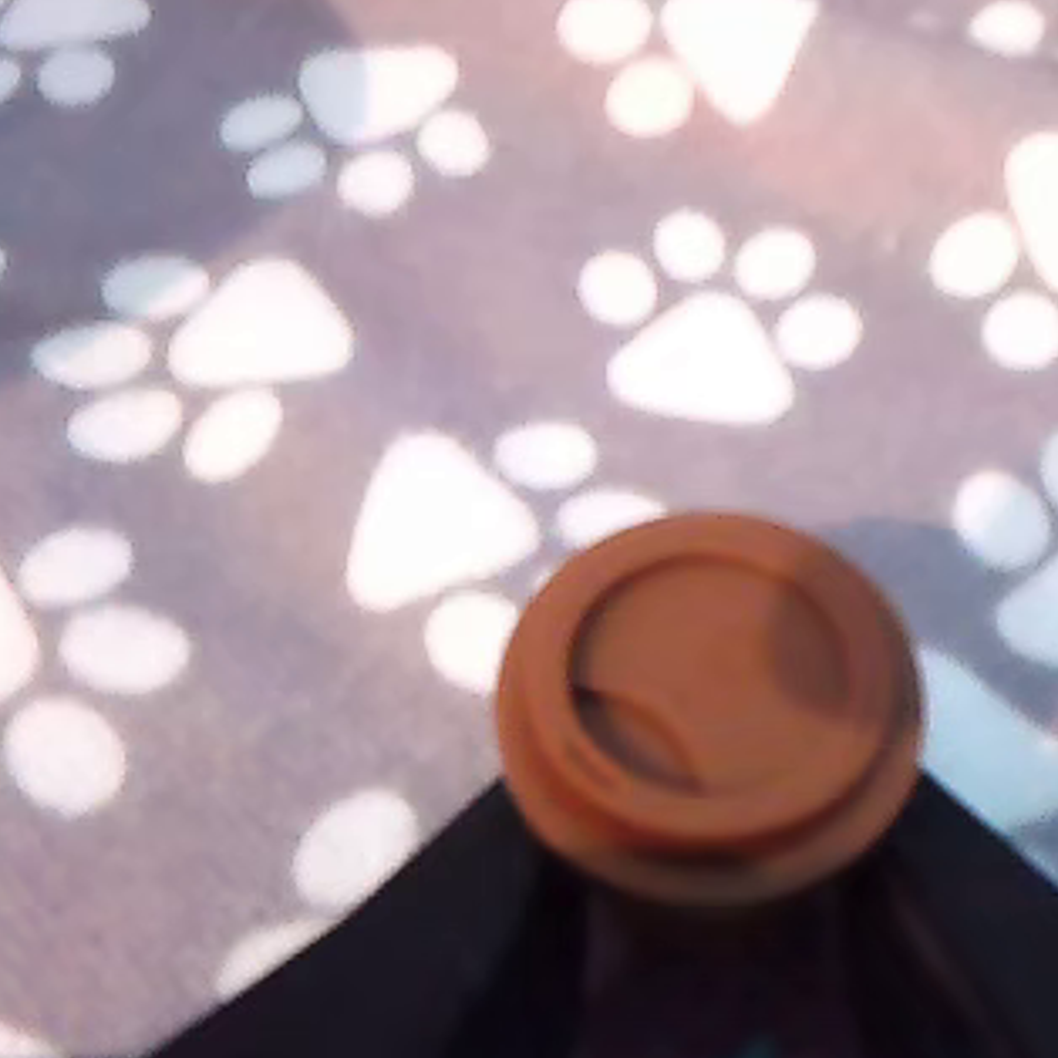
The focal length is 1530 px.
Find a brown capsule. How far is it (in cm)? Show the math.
Location: (705, 699)
Opposite edges: (493, 710), (921, 710)
Span in the image = 921 - 493 = 428 px
Real span ~ 2.9 cm
Distance from the camera = focal length * real span / span in the image = 1530 * 2.9 / 428 = 10.4 cm
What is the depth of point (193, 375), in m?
0.162
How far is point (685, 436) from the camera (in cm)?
15.9
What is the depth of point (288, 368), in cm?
16.2
